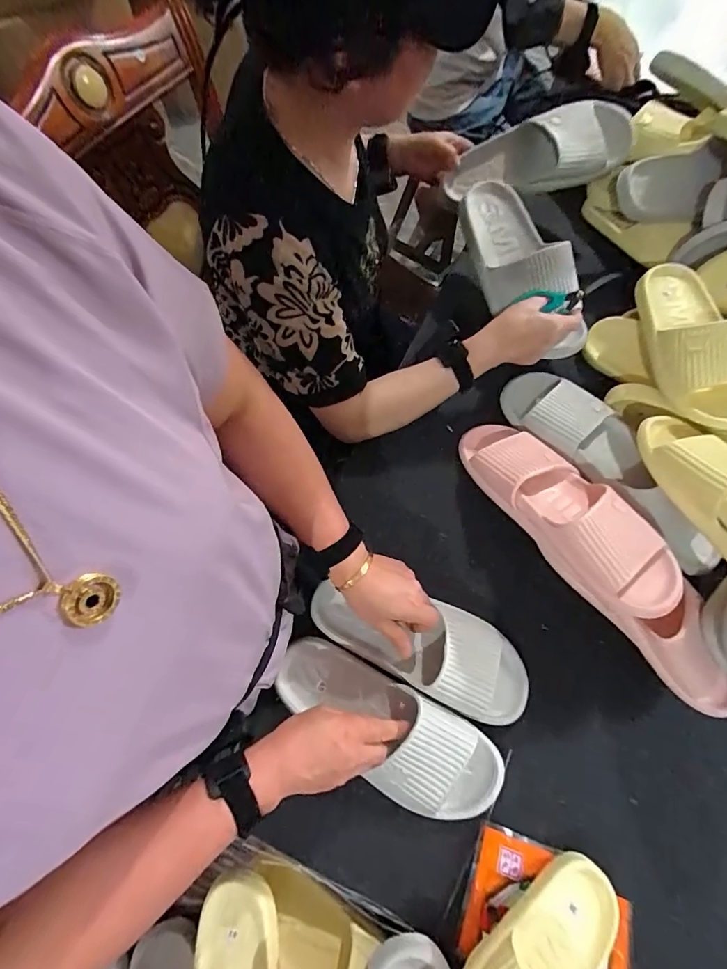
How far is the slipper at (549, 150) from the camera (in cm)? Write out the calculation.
Edge pixels: (442, 188), (631, 124)
Real size across the view ≈ 32.5 cm
Apparent size = sqrt((631 - 442)^2 + (188 - 124)^2) = 200 px
Focal length ≈ 440 px
Depth = focal length * real size / apparent size = 440 * 32.5 / 200 = 71.5 cm
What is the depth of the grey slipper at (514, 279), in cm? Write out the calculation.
Edge pixels: (496, 182), (557, 359)
Real size across the view ≈ 27.8 cm
Apparent size = sqrt((557 - 496)^2 + (359 - 182)^2) = 187 px
Depth = focal length * real size / apparent size = 440 * 27.8 / 187 = 65.4 cm
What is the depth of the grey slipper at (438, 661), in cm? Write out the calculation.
Edge pixels: (320, 583), (527, 698)
Real size across the view ≈ 27.9 cm
Apparent size = sqrt((527 - 320)^2 + (698 - 583)^2) = 237 px
Depth = focal length * real size / apparent size = 440 * 27.9 / 237 = 51.8 cm
